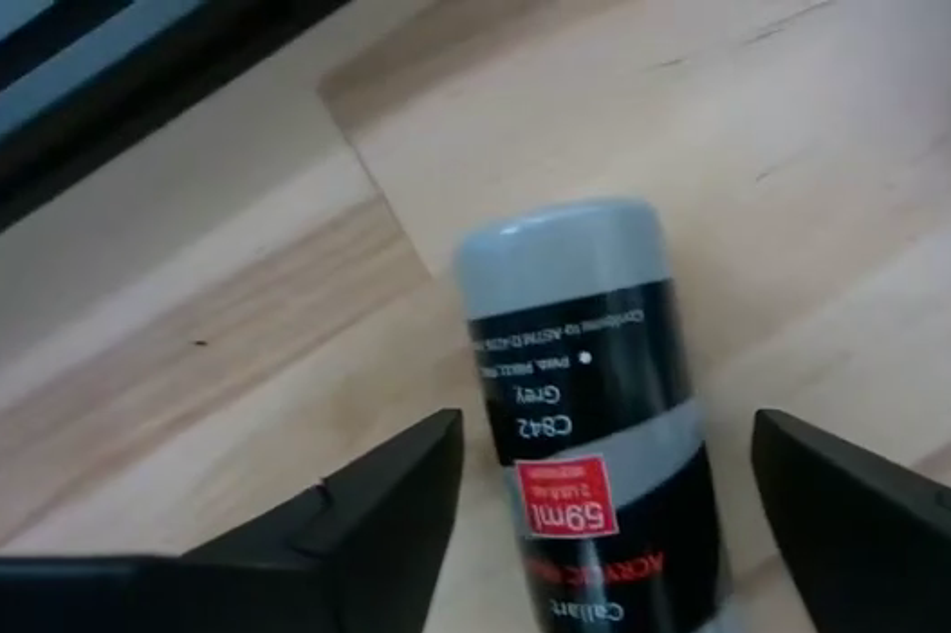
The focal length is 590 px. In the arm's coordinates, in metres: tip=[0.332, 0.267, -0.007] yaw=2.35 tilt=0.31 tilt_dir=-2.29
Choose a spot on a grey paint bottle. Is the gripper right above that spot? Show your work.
Grey paint bottle: at (590, 424)
Spot straight below the gripper: (613, 432)
Error right in the picture ~ -0.005 m
Error up in the picture ~ 0.008 m
Picture right, in the arm's axes = (cos(yaw), sin(yaw)) = (cos(2.35), sin(2.35)) = (-0.703, 0.711)
Picture up, in the arm's axes = (-sin(yaw), cos(yaw)) = (-0.711, -0.703)
Move = error right * picture right + error up * picture up = -0.005 * (-0.703, 0.711) + 0.008 * (-0.711, -0.703) = (-0.002, -0.009) m
Goal = tip + move = (0.332, 0.267) + (-0.002, -0.009) = (0.330, 0.258) m
Distance to move = sqrt((-0.002)**2 + (-0.009)**2) = 0.009 m
Lined up (within 0.02 m)? 0.009 < 0.02, so yes
